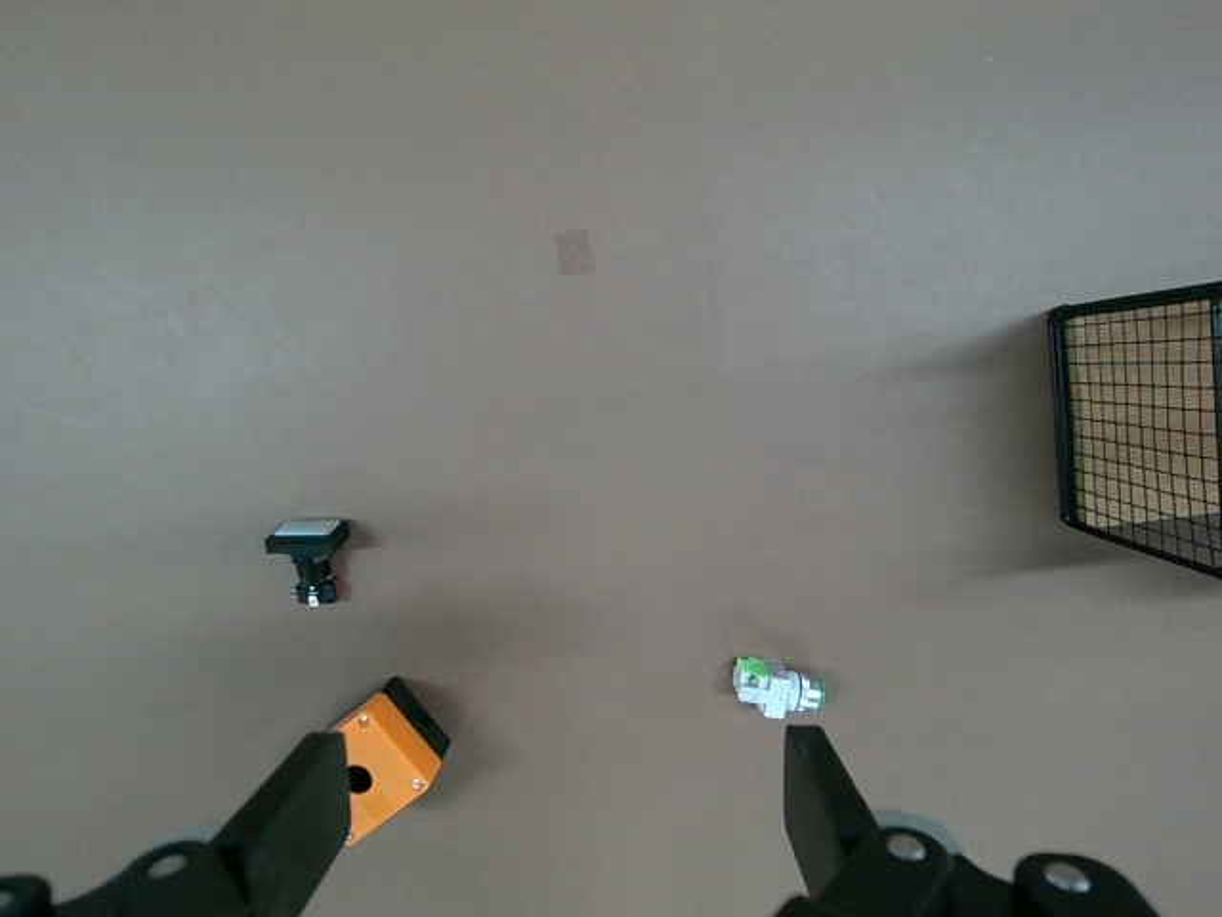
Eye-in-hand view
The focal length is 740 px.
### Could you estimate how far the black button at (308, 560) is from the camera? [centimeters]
around 52.6 centimeters

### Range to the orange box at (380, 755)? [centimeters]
around 50.1 centimeters

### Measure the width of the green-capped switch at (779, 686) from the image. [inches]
around 1.5 inches

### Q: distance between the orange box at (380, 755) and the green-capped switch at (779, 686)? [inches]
around 11.0 inches

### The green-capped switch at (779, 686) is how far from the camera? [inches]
around 20.5 inches

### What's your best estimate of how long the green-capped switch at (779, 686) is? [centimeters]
around 6.8 centimeters

